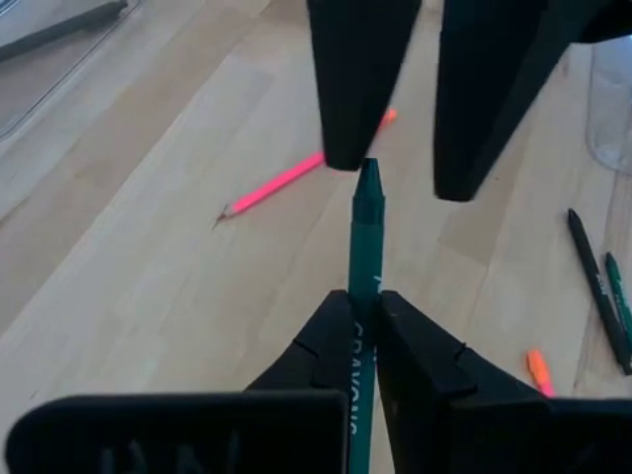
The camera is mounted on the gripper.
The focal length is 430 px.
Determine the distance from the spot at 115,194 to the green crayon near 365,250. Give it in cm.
27.5 cm
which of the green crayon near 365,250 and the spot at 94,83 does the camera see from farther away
the spot at 94,83
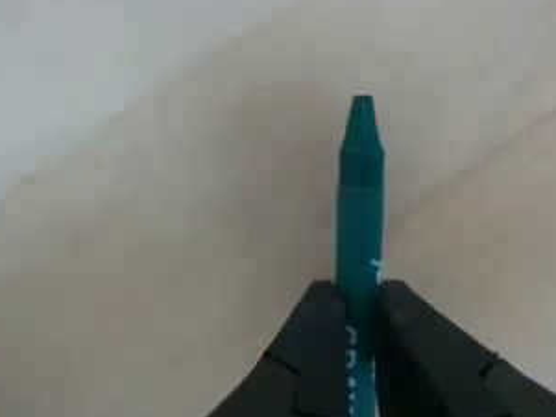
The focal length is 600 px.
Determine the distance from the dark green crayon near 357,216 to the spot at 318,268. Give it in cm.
2.7 cm
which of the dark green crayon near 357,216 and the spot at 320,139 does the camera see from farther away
the spot at 320,139
